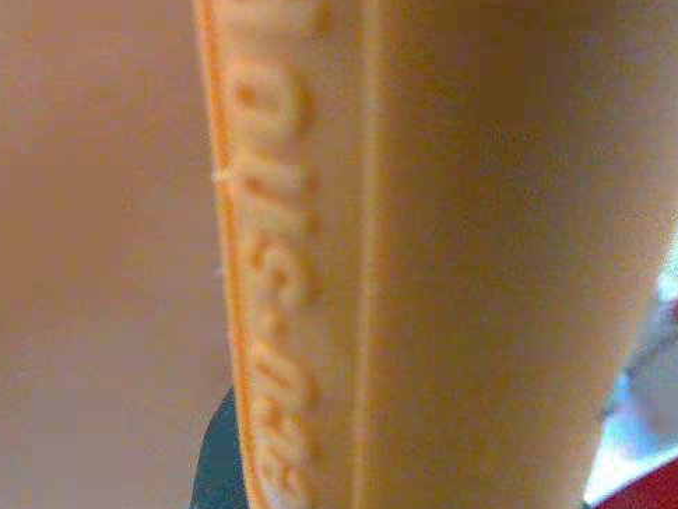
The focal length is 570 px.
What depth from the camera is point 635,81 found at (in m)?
0.05

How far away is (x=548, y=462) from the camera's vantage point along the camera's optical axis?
6.1 centimetres

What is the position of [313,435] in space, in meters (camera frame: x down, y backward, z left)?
(0.020, -0.062, 0.003)

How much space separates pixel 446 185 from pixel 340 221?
10 mm

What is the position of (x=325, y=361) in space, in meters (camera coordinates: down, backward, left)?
(0.011, -0.059, 0.002)

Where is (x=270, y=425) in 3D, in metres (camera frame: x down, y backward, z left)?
(0.020, -0.066, 0.008)

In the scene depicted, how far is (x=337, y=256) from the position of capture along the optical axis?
0.179 feet

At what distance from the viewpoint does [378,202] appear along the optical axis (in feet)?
0.17

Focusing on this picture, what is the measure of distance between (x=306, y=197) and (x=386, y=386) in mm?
21

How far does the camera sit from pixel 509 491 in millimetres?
61

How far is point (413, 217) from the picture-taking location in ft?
0.17

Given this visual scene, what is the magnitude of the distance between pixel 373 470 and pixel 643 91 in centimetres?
4.4

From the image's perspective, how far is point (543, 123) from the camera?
4.7 centimetres

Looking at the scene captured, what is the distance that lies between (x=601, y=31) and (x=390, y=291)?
2.7 centimetres

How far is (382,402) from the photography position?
0.06 meters

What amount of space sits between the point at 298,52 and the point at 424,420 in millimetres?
38

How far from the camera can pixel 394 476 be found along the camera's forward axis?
0.199 ft

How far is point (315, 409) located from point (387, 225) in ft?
0.07
